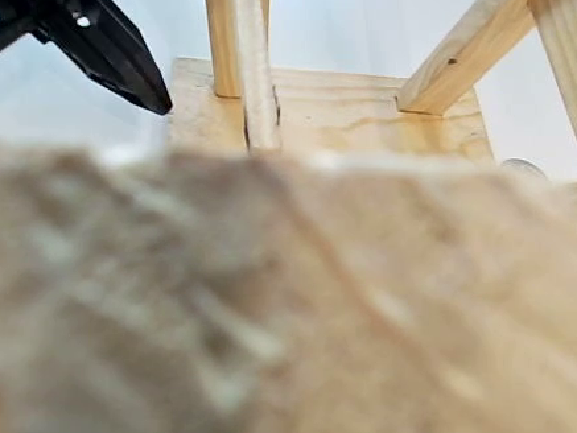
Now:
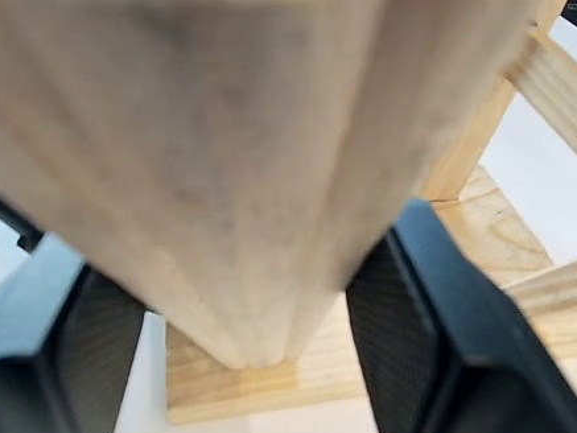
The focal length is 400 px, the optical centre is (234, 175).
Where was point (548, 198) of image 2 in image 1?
[489, 91]
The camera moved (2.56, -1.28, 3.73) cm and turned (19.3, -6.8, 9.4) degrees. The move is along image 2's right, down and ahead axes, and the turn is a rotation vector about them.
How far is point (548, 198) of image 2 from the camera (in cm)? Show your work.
Match in image 1: (489, 91)
Lens distortion: small
With the camera's turn undone = (489, 91) rotated by (-19.3, 6.8, -9.4) degrees = (544, 179)
Disparity in y = 179 - 198 = -19 px
Pixels from centre = 179 - 175 = 4 px
Depth = (focal length × move down - pixels from centre × move ahead) / disparity = (400 × (-1.28) - 4 × 3.73) / (-19) = (-512 - 14.92) / (-19) = -526.92 / (-19) = 27.7 cm
